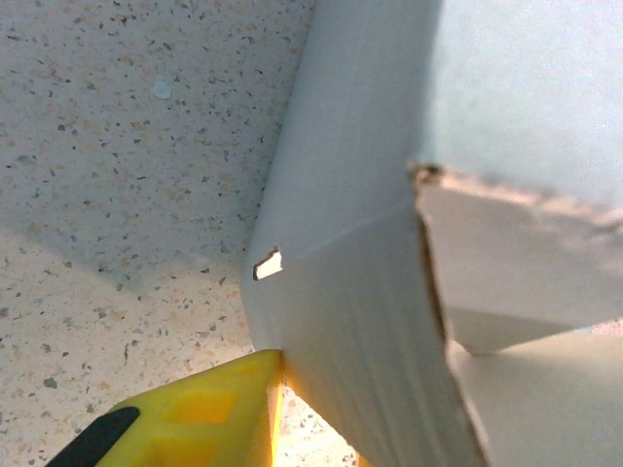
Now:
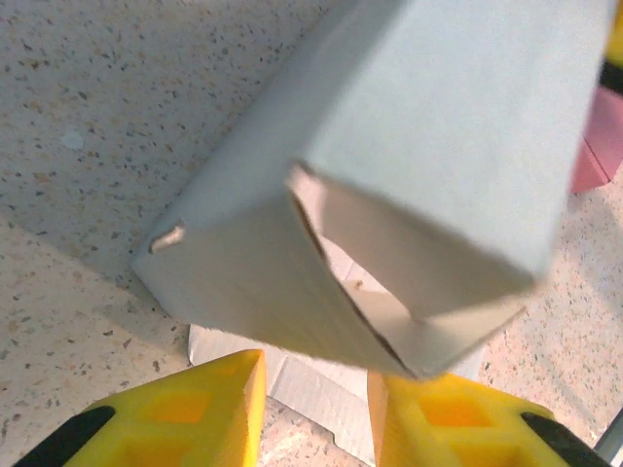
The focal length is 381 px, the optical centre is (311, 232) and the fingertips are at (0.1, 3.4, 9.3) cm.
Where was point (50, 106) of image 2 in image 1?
[140, 58]
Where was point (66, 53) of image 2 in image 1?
[150, 7]
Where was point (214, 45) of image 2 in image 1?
out of view
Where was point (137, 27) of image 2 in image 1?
out of view
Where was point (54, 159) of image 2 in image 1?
[146, 108]
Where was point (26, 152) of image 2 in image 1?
[123, 103]
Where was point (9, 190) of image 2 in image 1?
[111, 139]
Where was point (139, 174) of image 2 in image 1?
[223, 120]
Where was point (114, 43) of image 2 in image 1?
out of view
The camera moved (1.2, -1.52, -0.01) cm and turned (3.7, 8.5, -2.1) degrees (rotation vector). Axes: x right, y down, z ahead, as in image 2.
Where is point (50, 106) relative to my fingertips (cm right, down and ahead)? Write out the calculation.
Match in image 1: (140, 58)
Lens distortion: small
Without the rotation = (140, 58) rotated by (-3.7, -8.5, 2.1) degrees = (80, 67)
Shift in y = 67 − 106 = -39 px
Pixels from centre = 67 − 232 = -165 px
Depth = (focal length × move down − pixels from centre × move ahead) / shift = (381 × (-1.52) − (-165) × (-0.01)) / (-39) = (-579.12 − 1.65) / (-39) = -580.77 / (-39) = 14.9 cm
Right of the camera ≈ -10.4 cm
Down from the camera ≈ -5.0 cm
From the fingertips = (right, down, depth) − fingertips = (-10.4, -5.0, 14.9) − (0.1, 3.4, 9.3) = (-10.5, -8.4, 5.6) cm
Would the fingertips close on that exact spot? no
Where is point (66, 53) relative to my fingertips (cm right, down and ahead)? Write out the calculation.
Match in image 1: (150, 7)
Lens distortion: small
Without the rotation = (150, 7) rotated by (-3.7, -8.5, 2.1) degrees = (95, 17)
Shift in y = 17 − 53 = -36 px
Pixels from centre = 17 − 232 = -215 px
Depth = (focal length × move down − pixels from centre × move ahead) / shift = (381 × (-1.52) − (-215) × (-0.01)) / (-36) = (-579.12 − 2.15) / (-36) = -581.27 / (-36) = 16.1 cm
Right of the camera ≈ -10.5 cm
Down from the camera ≈ -7.7 cm
From the fingertips = (right, down, depth) − fingertips = (-10.5, -7.7, 16.1) − (0.1, 3.4, 9.3) = (-10.6, -11.1, 6.8) cm
Would the fingertips close on that exact spot? no
